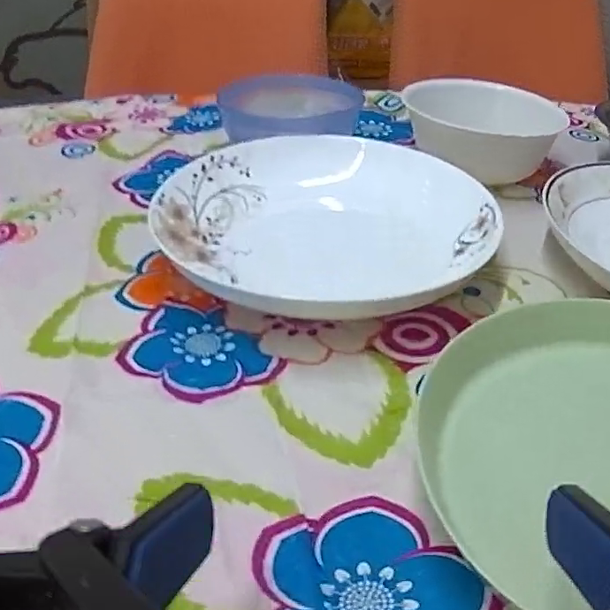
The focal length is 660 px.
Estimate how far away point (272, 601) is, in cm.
18.5
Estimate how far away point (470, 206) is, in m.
0.351
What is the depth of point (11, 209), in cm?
35.4
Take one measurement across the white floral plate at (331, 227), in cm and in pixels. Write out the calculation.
Real size ≈ 17.3 cm
Opposite edges: (150, 228), (502, 228)
Apparent size = 502 - 150 = 352 px
